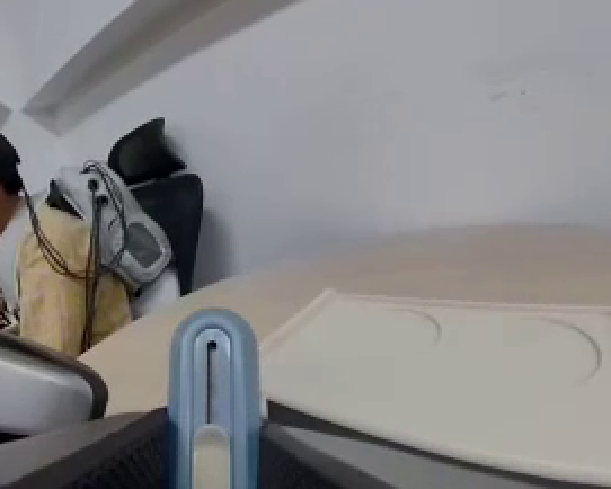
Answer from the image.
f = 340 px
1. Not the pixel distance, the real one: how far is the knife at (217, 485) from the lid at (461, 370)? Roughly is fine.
Estimated: 16 centimetres.
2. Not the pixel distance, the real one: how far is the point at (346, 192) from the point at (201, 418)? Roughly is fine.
Estimated: 73 centimetres.
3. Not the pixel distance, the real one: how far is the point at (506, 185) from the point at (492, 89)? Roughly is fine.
Estimated: 19 centimetres.
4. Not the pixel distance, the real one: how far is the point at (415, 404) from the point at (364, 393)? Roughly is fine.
Estimated: 3 centimetres.
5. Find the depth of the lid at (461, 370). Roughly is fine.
Somewhere near 20 centimetres.
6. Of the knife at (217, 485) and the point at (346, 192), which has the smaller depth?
The knife at (217, 485) is in front.
